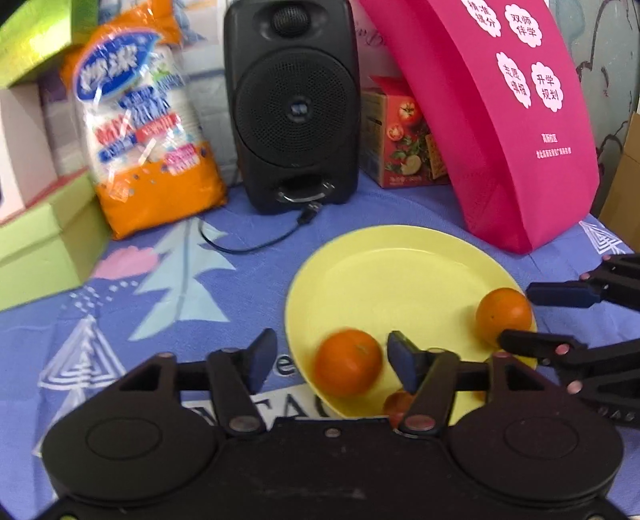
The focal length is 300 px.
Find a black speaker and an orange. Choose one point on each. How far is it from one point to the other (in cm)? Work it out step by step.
Black speaker: pixel (291, 104), depth ~ 24.1 cm
Orange: pixel (347, 362), depth ~ 15.0 cm
Difference across the image ~ 20.1 cm
Depth difference = 24.1 - 15.0 = 9.1 cm
Total distance = sqrt(difference across the image**2 + depth difference**2) = sqrt(20.1**2 + 9.1**2) = 22.1 cm
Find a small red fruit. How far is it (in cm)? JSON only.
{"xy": [398, 402], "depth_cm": 14.1}
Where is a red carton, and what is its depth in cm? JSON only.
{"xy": [404, 136], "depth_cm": 30.4}
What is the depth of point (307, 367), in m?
0.17
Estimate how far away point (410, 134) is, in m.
0.30
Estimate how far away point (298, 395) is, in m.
0.17
